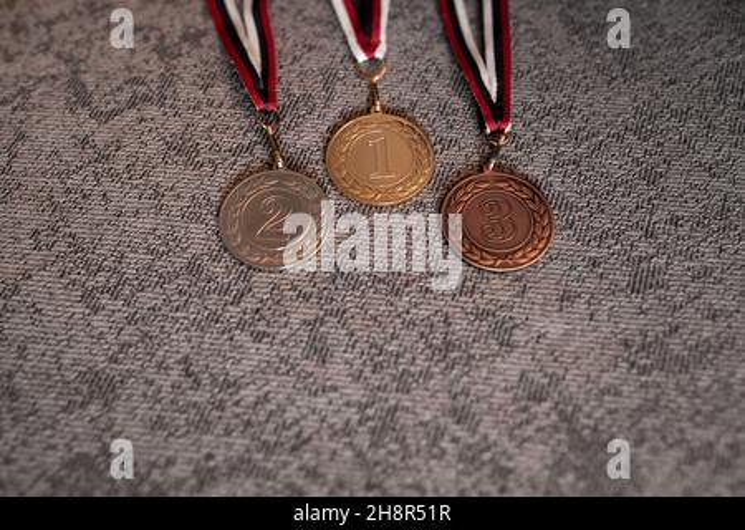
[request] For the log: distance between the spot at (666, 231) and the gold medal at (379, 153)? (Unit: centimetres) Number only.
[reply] 13.3
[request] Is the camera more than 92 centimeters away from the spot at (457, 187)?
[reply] No.
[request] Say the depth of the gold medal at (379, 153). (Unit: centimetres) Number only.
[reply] 43.8
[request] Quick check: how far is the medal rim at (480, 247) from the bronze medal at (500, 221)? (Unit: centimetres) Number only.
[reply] 1.6
